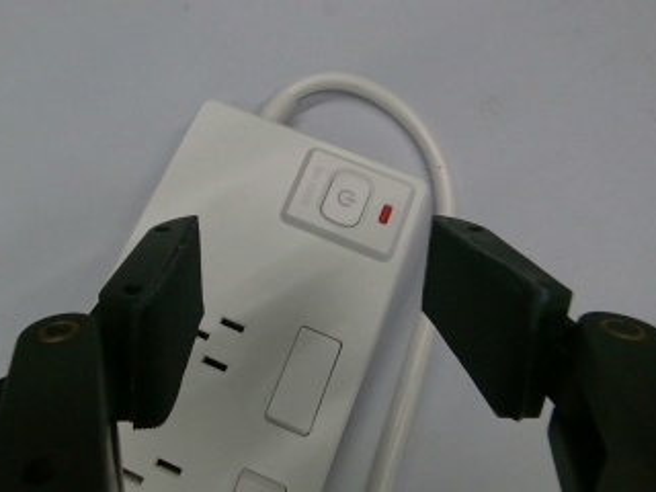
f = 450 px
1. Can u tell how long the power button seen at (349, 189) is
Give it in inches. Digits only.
0.7
